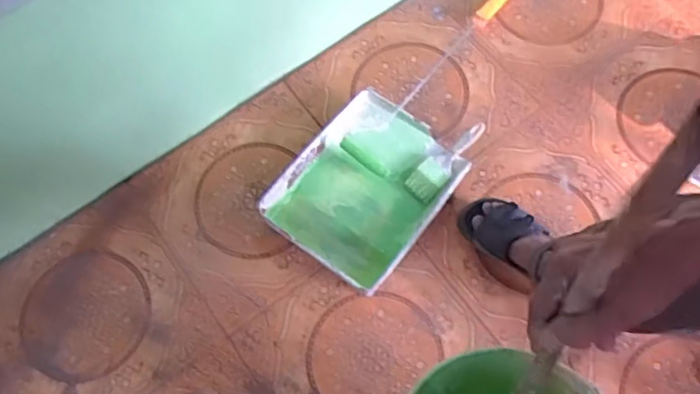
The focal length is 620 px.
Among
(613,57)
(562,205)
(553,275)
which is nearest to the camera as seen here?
(553,275)

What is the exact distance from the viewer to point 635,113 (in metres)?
1.307

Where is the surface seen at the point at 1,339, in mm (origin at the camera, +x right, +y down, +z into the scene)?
(-687, 281, 1216)

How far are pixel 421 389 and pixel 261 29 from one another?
3.486 feet

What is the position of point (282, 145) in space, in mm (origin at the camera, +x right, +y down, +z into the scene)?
(-146, -111, 1335)

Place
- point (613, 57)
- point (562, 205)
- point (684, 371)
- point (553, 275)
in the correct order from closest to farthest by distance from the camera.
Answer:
point (553, 275) → point (684, 371) → point (562, 205) → point (613, 57)

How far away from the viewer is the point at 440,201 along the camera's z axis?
3.928 ft

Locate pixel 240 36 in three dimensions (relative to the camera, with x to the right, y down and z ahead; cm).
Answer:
(-25.1, -36.7, 141.5)

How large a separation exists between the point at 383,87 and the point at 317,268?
0.448 meters

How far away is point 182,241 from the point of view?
1275mm

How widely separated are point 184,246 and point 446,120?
2.014 feet

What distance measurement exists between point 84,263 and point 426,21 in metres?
0.916

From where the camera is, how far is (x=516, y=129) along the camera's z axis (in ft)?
4.324

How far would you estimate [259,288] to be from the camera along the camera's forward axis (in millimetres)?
1215

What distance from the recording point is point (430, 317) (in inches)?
46.31

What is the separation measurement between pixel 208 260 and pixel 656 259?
3.201ft

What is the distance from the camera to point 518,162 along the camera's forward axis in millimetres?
1288

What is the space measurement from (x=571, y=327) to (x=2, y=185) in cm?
116.8

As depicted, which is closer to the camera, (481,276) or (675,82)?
(481,276)

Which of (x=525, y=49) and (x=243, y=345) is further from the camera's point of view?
(x=525, y=49)

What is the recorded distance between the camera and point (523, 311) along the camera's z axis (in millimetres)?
1166

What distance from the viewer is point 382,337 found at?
1.169 m

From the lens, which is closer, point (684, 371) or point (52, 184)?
point (684, 371)
